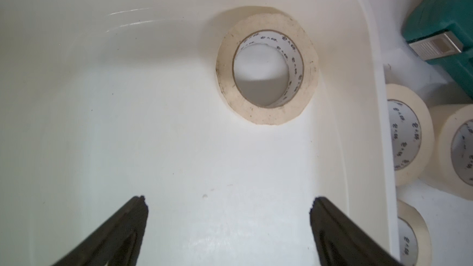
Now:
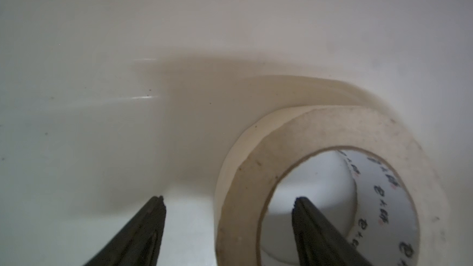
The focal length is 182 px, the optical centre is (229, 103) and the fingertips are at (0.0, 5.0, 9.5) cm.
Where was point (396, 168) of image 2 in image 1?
[292, 39]
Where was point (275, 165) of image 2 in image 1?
[239, 36]
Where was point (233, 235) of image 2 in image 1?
[222, 63]
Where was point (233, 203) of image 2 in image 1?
[222, 50]
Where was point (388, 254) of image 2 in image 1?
[295, 84]
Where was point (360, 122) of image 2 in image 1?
[275, 19]
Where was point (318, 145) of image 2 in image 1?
[257, 29]
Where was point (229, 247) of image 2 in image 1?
[221, 68]
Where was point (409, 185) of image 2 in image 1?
[299, 47]
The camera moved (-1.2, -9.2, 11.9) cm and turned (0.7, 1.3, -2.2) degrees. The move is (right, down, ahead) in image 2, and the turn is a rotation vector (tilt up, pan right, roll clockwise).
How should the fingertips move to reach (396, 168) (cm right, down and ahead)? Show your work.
Same point in image 1: (292, 39)
Lens distortion: small, but non-square pixels can throw off triangulation
Estimated depth ≈ 8.9 cm
Right of the camera ≈ 8.2 cm
Down from the camera ≈ 3.0 cm
From the fingertips = (right, down, depth) − fingertips = (8.2, 3.0, 8.9) − (0.0, 5.0, 9.5) = (8.2, -2.0, -0.6) cm
Would the fingertips close on that exact spot? no
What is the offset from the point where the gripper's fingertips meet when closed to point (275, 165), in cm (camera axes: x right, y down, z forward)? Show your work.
Same point in image 1: (239, 36)
Lens distortion: small, but non-square pixels can throw off triangulation
Estimated depth ≈ 8.2 cm
Right of the camera ≈ 2.1 cm
Down from the camera ≈ 2.6 cm
From the fingertips = (right, down, depth) − fingertips = (2.1, 2.6, 8.2) − (0.0, 5.0, 9.5) = (2.1, -2.4, -1.3) cm
Would the fingertips close on that exact spot? no
